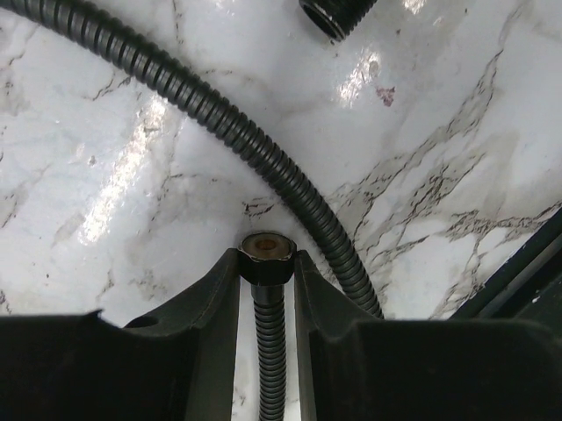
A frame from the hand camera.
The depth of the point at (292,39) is 12.4 centimetres.
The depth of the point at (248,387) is 18.7 centimetres.
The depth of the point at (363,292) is 16.1 centimetres.
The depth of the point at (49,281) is 14.9 centimetres.
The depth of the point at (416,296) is 17.7 centimetres.
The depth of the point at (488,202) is 16.0 centimetres.
